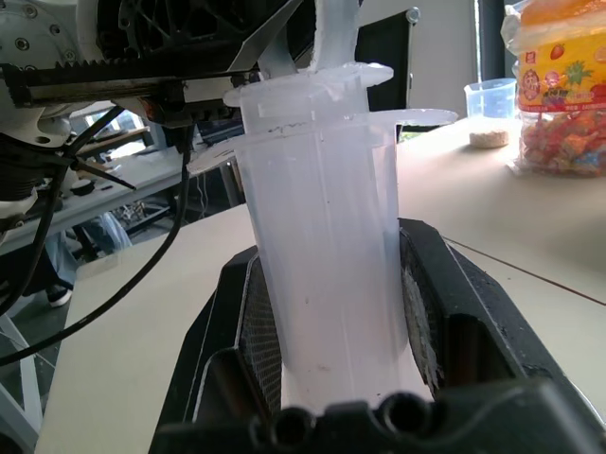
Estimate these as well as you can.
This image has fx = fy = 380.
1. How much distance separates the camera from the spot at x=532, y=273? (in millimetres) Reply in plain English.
299 mm from the camera.
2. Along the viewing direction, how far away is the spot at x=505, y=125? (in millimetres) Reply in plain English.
Its depth is about 576 mm.
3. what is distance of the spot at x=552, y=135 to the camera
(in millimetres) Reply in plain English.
About 425 mm.
